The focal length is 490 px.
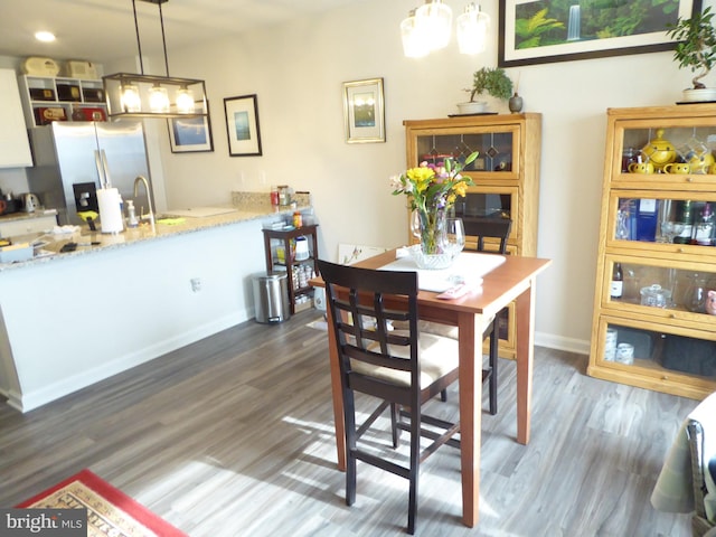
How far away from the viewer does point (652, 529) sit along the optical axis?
186cm

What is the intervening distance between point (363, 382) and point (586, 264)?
2039 millimetres

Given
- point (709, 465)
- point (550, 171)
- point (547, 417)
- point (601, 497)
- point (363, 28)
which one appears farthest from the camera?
point (363, 28)

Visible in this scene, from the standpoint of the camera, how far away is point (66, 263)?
9.99 feet

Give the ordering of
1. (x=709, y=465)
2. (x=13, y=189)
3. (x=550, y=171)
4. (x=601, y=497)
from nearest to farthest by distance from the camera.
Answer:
(x=709, y=465), (x=601, y=497), (x=550, y=171), (x=13, y=189)

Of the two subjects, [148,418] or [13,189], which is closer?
[148,418]

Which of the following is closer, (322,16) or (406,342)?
(406,342)

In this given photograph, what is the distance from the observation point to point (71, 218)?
496 centimetres

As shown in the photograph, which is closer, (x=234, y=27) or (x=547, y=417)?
(x=547, y=417)

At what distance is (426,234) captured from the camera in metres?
2.11

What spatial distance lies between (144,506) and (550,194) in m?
2.92

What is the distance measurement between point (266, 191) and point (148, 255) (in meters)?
1.58

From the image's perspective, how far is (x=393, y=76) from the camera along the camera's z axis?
12.4 feet

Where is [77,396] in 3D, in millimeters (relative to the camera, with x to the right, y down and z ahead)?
(-1760, 804, 3098)

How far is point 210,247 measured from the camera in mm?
3971

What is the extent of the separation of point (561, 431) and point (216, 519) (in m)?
1.69

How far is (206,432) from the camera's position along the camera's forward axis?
2.64 meters

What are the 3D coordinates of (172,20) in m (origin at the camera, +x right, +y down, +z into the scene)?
(-1.52, -2.03, 4.04)

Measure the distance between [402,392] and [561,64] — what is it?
2389 mm

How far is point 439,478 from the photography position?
7.25 ft

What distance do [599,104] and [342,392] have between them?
237 centimetres

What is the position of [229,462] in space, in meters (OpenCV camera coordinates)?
(-0.62, 0.93, 2.38)

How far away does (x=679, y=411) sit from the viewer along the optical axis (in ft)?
8.64
